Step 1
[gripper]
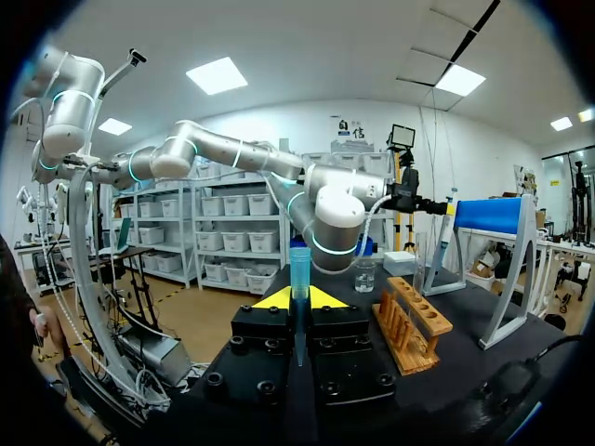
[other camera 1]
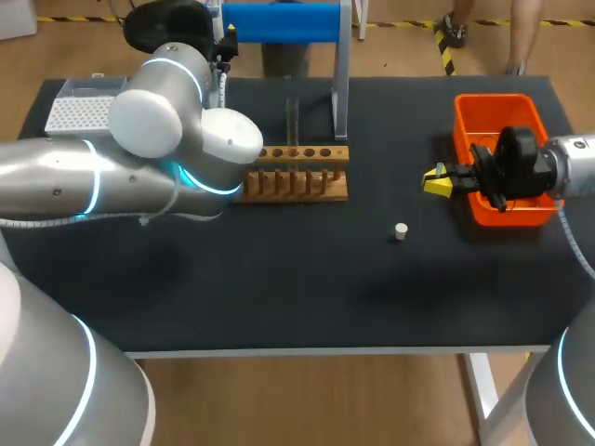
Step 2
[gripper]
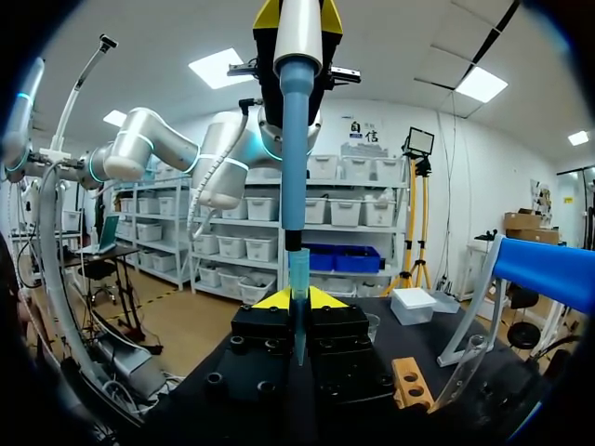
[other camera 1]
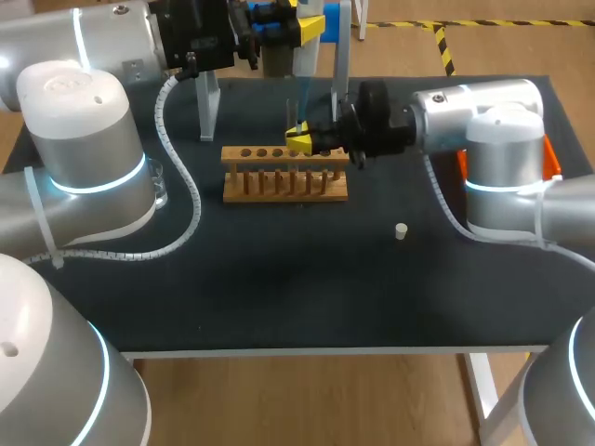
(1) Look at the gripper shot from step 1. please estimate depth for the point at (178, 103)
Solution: 2.17 m
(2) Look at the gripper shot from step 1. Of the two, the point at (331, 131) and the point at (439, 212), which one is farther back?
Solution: the point at (331, 131)
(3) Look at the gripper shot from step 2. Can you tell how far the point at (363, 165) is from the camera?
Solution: 1.75 m
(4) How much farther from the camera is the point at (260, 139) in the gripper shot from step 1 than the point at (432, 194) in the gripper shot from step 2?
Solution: 0.54 m
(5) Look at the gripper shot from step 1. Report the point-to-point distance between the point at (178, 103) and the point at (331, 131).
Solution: 2.37 m
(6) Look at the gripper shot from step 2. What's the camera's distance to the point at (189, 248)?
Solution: 2.06 m
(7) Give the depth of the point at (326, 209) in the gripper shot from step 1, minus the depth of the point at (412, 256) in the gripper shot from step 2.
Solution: -1.72 m
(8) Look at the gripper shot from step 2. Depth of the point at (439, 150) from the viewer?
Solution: 2.05 m
